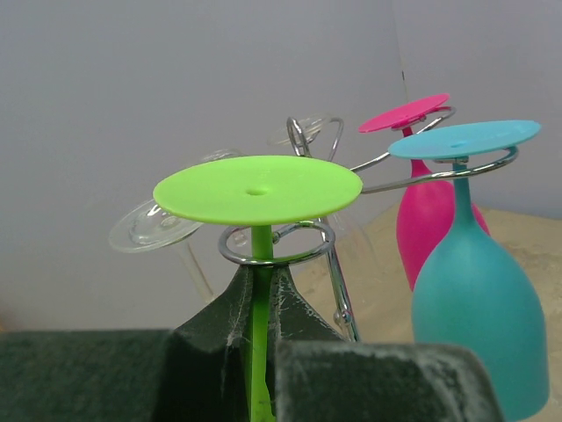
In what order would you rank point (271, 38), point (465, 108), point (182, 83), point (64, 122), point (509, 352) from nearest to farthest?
1. point (509, 352)
2. point (64, 122)
3. point (182, 83)
4. point (271, 38)
5. point (465, 108)

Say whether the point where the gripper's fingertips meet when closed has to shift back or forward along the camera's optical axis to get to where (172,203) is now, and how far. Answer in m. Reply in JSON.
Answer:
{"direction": "back", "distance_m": 0.034}

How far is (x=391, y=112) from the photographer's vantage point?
30.9cm

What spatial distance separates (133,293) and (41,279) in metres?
0.127

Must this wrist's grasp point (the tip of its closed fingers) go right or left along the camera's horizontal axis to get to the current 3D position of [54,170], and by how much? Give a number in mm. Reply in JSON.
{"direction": "left", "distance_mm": 307}

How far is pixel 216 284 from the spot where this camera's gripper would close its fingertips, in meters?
0.506

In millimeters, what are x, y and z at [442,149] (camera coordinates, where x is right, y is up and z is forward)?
(85, 35, 184)

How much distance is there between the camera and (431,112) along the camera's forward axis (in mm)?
281

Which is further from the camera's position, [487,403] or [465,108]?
[465,108]

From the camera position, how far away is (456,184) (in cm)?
19.6

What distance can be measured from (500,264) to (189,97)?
49.6 centimetres

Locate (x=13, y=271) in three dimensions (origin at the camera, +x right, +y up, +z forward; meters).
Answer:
(-0.364, -0.077, 0.452)

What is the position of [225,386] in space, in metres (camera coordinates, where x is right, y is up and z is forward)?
(-0.009, -0.026, 0.052)

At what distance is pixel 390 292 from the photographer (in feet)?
1.923

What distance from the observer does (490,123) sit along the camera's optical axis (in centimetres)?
20.5

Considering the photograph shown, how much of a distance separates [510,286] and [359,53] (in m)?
0.656

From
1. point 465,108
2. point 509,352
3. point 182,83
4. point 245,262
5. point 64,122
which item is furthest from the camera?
point 465,108

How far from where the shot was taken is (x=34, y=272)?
466 millimetres

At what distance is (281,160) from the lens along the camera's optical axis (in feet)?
0.493

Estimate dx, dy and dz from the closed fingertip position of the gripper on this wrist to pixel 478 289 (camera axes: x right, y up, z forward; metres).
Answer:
(0.117, -0.018, 0.043)

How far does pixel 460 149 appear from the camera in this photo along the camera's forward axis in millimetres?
174

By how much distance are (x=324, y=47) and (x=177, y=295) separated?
1.790ft

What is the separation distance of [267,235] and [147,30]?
50.3 centimetres

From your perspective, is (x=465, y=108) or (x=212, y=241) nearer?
(x=212, y=241)

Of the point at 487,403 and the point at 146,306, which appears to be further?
the point at 146,306

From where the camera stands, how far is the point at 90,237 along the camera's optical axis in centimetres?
49.9

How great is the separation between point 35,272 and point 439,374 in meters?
0.568
